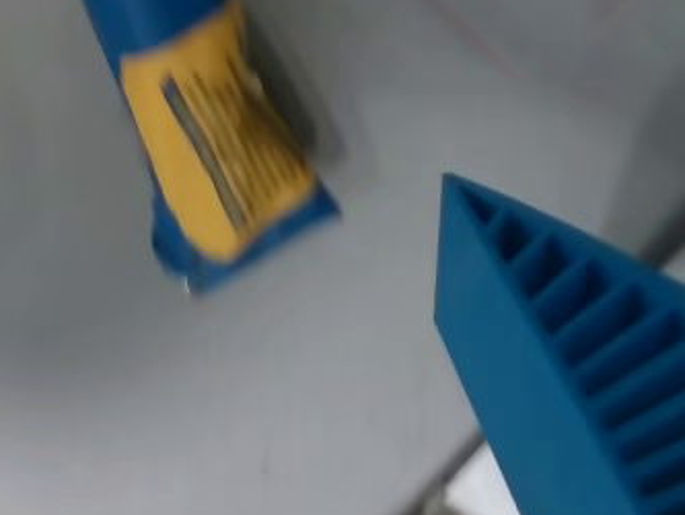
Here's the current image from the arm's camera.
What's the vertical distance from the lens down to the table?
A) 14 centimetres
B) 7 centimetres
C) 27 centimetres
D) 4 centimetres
C
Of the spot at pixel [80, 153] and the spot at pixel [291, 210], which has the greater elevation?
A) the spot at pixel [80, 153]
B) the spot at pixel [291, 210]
B
